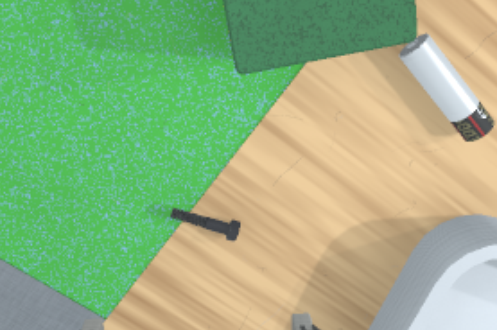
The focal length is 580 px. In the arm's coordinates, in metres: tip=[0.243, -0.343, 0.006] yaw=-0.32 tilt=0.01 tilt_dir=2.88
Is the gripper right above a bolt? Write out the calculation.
Bolt: pixel (209, 223)
Where the gripper would land: (203, 224)
Error right in the picture ≈ 0.003 m
Error up in the picture ≈ 0.001 m
Picture right, in the arm's axes = (cos(yaw), sin(yaw)) = (cos(-0.32), sin(-0.32)) = (0.949, -0.315)
Picture up, in the arm's axes = (-sin(yaw), cos(yaw)) = (0.315, 0.949)
Move = error right × picture right + error up × picture up = 0.003 × (0.949, -0.315) + 0.001 × (0.315, 0.949) = (0.003, 0.000) m
New position = tip + move = (0.243, -0.343) + (0.003, 0.000) = (0.246, -0.343) m
Distance to move = √(0.003² + 0.000²) = 0.003 m
Lined up (within 0.02 m)? 0.003 < 0.02, so yes
